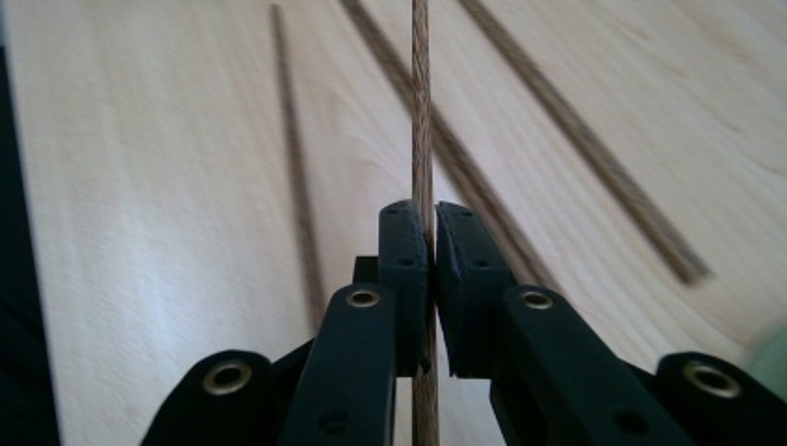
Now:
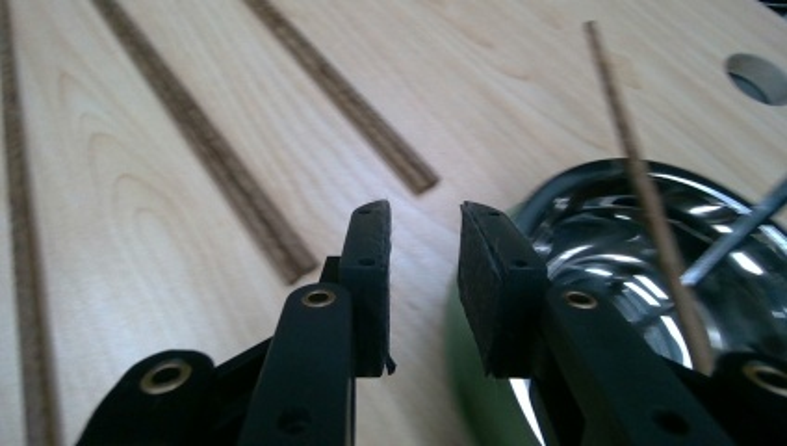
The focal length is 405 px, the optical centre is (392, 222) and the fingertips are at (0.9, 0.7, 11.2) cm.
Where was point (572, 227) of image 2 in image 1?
out of view
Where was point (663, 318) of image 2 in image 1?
out of view
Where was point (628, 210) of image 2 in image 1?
out of view
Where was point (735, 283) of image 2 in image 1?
out of view
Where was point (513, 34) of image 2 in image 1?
[760, 120]
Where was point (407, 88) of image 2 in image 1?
[660, 164]
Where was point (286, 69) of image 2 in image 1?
[540, 123]
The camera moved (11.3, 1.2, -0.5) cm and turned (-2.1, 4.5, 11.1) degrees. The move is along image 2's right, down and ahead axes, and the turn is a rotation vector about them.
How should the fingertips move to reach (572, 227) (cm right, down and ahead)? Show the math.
Same point in image 1: out of view, so can't triangulate
Depth ≈ 16.3 cm
Right of the camera = (x - centre x) * depth / focal length = (572 - 392) * 16.3 / 405 = 7.2 cm
Down from the camera = (y - centre y) * depth / focal length = (227 - 222) * 16.3 / 405 = 0.2 cm
From the fingertips = (right, down, depth) - fingertips = (7.2, 0.2, 16.3) - (0.9, 0.7, 11.2) = (6.3, -0.5, 5.1) cm
Between the fingers? no
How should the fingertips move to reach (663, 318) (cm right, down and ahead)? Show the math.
Same point in image 1: out of view, so can't triangulate
Depth ≈ 17.2 cm
Right of the camera = (x - centre x) * depth / focal length = (663 - 392) * 17.2 / 405 = 11.5 cm
Down from the camera = (y - centre y) * depth / focal length = (318 - 222) * 17.2 / 405 = 4.1 cm
From the fingertips = (right, down, depth) - fingertips = (11.5, 4.1, 17.2) - (0.9, 0.7, 11.2) = (10.6, 3.4, 6.0) cm
Between the fingers? no
